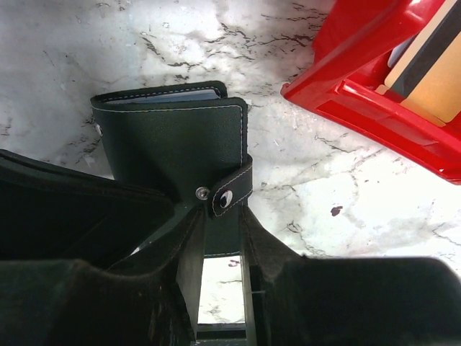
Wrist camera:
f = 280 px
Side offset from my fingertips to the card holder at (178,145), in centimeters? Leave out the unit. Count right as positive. -2.2
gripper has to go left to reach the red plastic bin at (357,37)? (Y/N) N
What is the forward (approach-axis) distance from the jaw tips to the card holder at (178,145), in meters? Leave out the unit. 0.022
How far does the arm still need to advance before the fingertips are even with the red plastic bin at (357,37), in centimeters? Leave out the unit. 0.6
